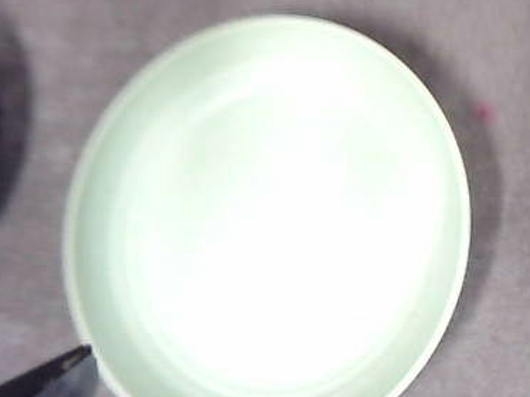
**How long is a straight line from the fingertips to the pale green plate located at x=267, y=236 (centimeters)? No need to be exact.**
19

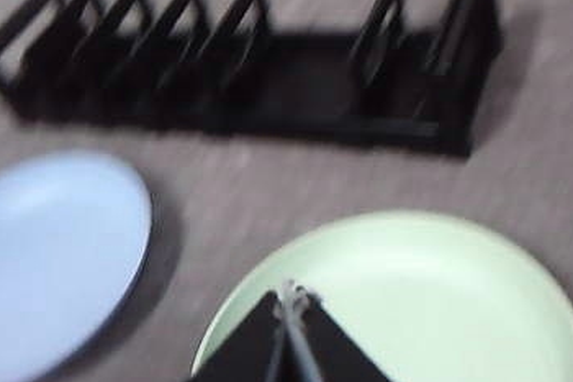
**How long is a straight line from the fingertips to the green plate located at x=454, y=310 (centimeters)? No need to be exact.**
29

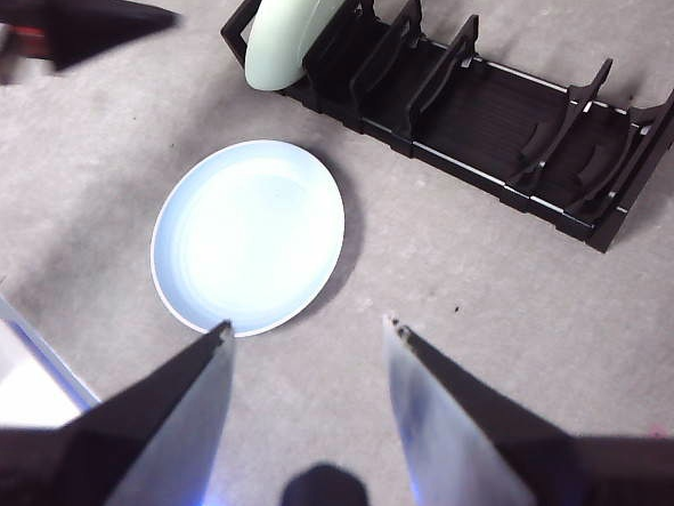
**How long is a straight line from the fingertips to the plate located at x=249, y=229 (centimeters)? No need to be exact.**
39

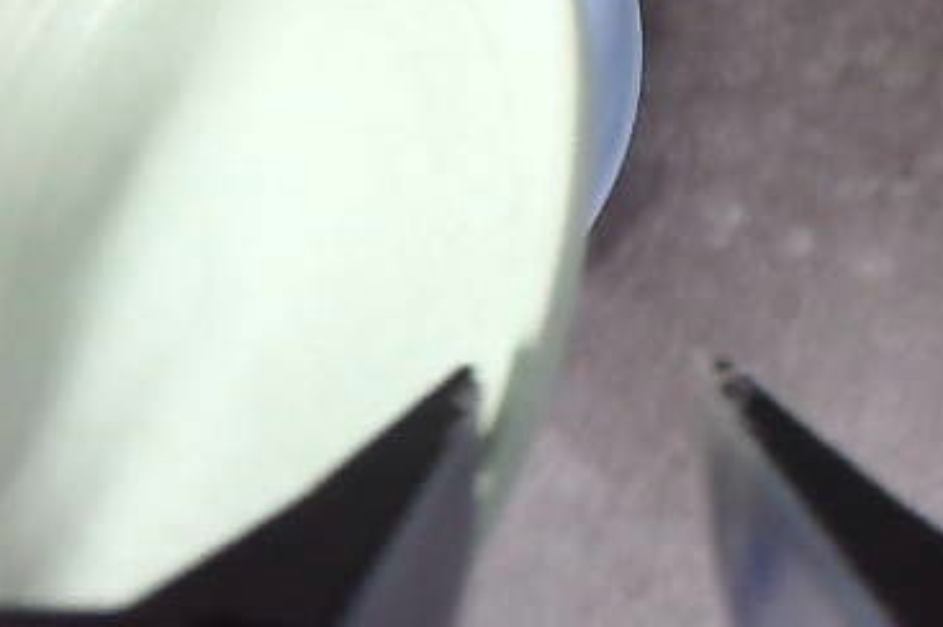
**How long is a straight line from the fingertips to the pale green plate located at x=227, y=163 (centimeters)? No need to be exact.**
9

